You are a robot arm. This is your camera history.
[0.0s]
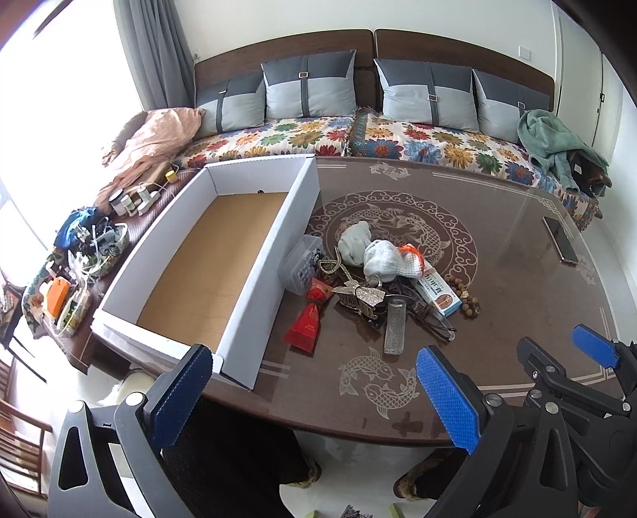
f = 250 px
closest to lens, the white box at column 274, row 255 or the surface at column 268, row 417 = The surface at column 268, row 417
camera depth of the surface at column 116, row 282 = 14.2 in
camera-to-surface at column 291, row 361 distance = 13.7 in
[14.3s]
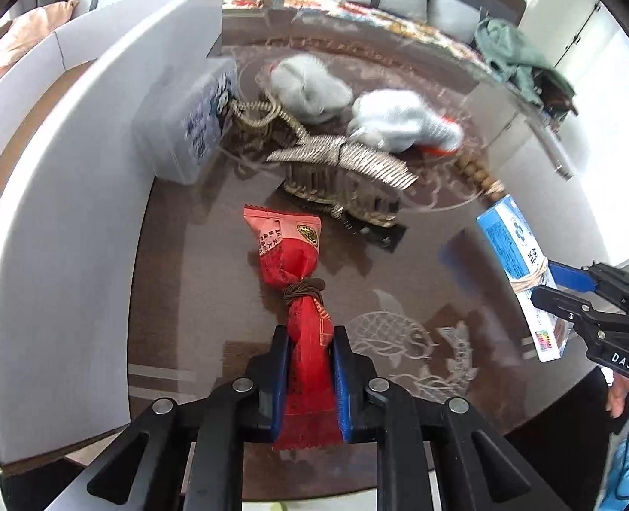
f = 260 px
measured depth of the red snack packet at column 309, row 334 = 4.2 in
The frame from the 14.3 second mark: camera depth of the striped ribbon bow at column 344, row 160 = 5.3 in
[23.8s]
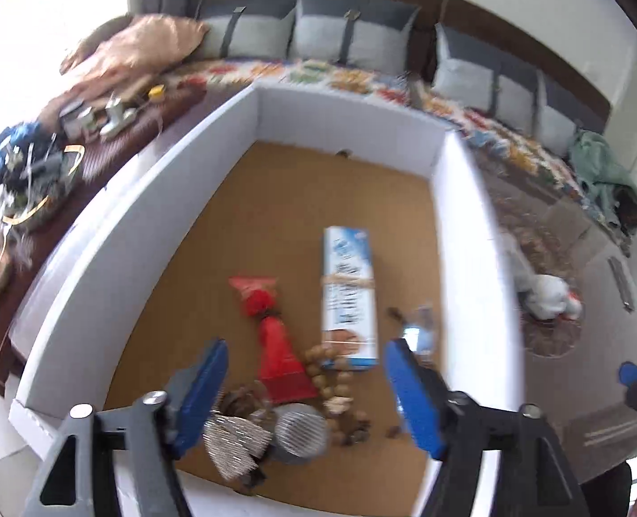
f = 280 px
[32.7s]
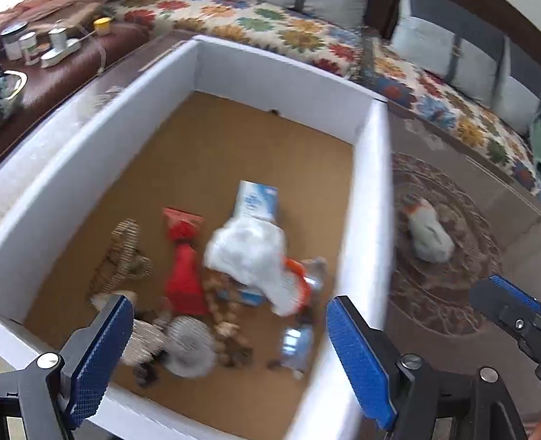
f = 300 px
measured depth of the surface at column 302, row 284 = 11.4 in
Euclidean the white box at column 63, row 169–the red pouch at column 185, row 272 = 6.2 in
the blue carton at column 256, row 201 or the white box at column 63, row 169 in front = The white box
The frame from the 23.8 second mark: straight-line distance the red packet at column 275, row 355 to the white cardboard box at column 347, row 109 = 13.6 in
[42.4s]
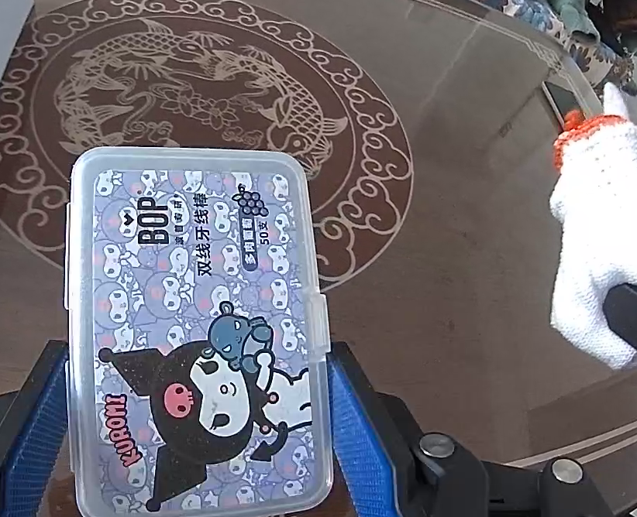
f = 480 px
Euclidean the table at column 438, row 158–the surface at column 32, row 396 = 15.9 in
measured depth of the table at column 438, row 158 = 16.9 in
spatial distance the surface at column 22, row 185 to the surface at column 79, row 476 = 9.8 in
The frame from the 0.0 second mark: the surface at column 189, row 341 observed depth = 15.1 in
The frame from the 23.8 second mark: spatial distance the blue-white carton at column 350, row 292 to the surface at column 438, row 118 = 33.6 in
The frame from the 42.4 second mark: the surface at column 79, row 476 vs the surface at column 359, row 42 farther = The surface at column 359, row 42
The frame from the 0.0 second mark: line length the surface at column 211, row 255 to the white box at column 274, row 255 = 8.5 in
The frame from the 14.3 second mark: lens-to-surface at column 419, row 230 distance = 7.5 in
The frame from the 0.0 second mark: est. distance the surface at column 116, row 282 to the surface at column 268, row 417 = 14.5 in
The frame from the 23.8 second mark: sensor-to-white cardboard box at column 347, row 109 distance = 14.3 in
